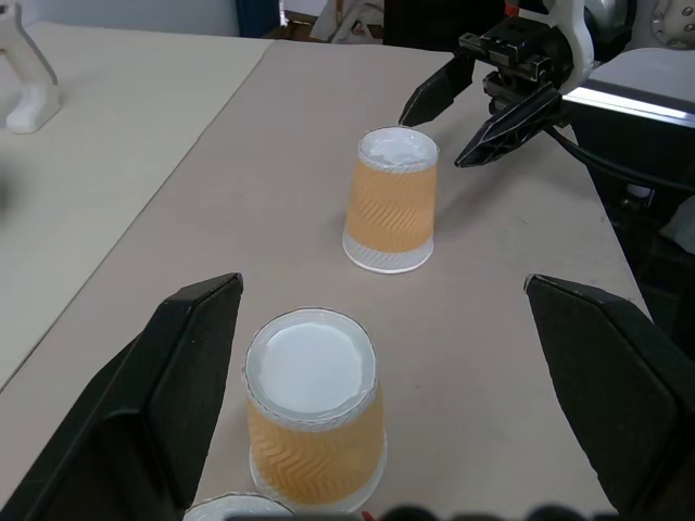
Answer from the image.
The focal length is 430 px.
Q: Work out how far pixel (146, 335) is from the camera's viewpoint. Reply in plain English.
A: Pixel (146, 335) is at a depth of 0.069 meters.
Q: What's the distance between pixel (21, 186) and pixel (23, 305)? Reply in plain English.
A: A straight line from pixel (21, 186) to pixel (23, 305) would be 0.161 meters long.
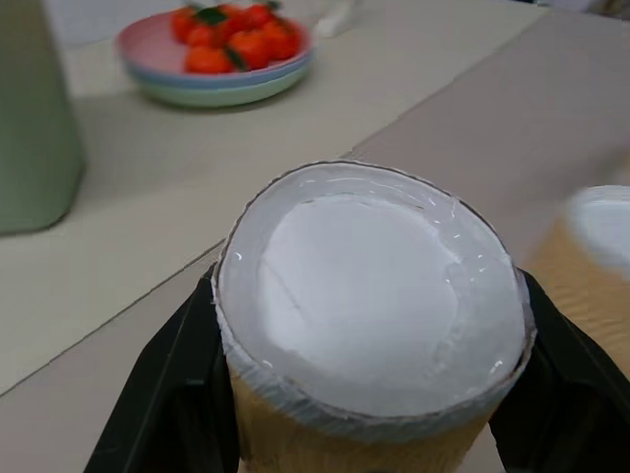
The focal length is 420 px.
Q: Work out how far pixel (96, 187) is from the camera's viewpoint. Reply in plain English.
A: Pixel (96, 187) is at a depth of 0.309 meters.
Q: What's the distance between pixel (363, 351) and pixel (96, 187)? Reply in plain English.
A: A straight line from pixel (363, 351) to pixel (96, 187) would be 0.306 meters long.
